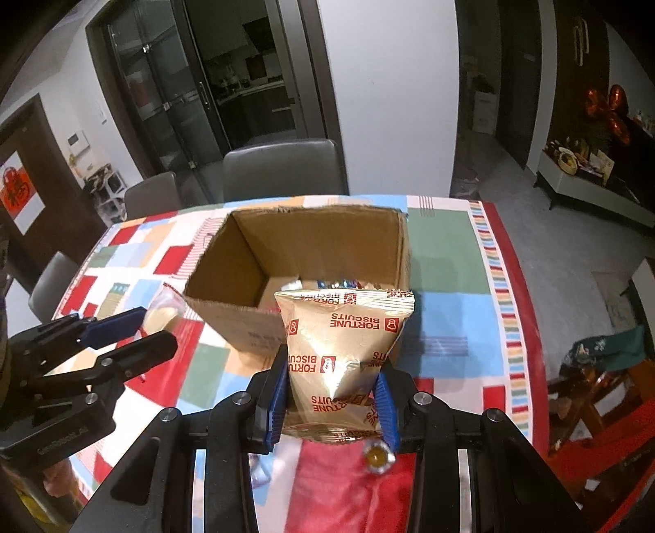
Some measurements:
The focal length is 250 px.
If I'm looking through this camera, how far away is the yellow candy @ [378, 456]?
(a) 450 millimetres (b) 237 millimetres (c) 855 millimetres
(b)
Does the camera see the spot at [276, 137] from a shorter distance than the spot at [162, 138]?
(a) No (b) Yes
(a)
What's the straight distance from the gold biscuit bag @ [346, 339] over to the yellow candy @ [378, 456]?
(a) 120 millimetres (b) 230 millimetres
(b)
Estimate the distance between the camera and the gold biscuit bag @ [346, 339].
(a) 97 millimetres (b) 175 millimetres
(a)
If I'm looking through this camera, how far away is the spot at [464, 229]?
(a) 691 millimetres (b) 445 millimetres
(b)
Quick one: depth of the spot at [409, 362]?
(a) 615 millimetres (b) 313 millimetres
(b)
